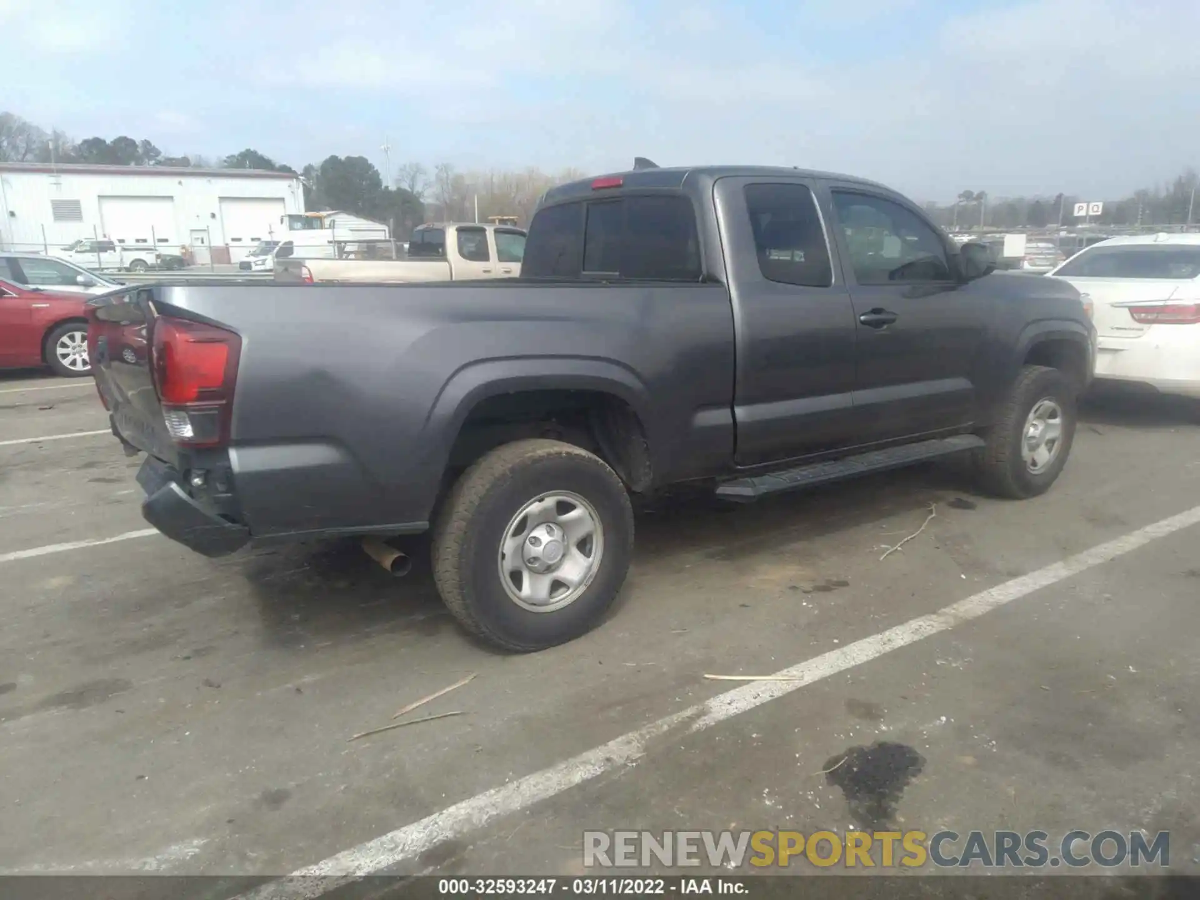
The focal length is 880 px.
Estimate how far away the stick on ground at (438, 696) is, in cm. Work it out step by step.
Endpoints: (393, 716), (476, 675)
Actual span ≈ 34.4 cm
Span in the image = sqrt((476 - 393)^2 + (716 - 675)^2) = 93 px
Distance = focal length * actual span / span in the image = 880 * 34.4 / 93 = 325.5 cm
